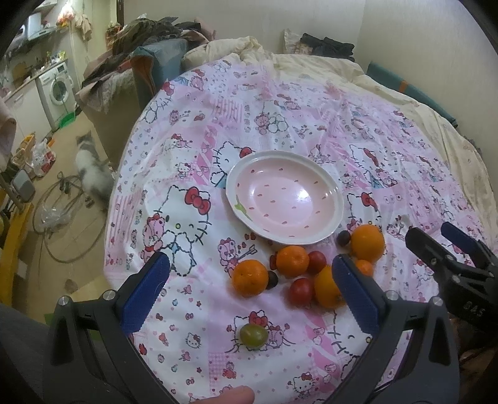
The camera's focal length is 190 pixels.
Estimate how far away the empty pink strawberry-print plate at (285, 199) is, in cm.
31.0
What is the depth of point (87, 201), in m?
0.81
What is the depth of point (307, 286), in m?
0.22
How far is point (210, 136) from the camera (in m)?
0.38
